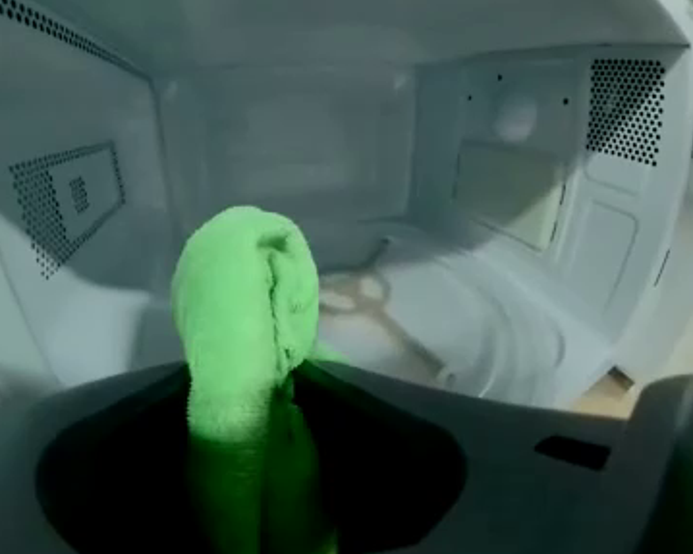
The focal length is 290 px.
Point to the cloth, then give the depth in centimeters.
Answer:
(242, 288), 7.8 centimeters

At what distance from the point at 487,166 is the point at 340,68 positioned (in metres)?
0.16

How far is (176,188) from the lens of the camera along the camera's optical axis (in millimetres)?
239

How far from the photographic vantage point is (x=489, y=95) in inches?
8.50

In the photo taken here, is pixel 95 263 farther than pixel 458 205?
No

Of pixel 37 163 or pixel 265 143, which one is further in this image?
pixel 265 143

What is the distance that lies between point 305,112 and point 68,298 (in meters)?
0.26

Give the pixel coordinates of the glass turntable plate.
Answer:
[502, 332]

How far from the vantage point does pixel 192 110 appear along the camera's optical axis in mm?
210

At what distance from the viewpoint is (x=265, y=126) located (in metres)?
0.25

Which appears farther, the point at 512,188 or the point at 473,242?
the point at 473,242

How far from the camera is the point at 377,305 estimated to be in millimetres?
214

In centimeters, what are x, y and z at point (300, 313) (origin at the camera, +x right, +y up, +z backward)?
(-1.5, -1.3, -10.0)

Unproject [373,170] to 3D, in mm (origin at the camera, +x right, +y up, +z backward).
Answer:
(34, 116, -321)

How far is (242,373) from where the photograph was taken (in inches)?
3.05

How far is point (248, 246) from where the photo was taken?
0.08m

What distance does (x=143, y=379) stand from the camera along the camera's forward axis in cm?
7.0

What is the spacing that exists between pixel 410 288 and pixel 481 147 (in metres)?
0.14

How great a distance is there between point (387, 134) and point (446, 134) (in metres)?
0.07
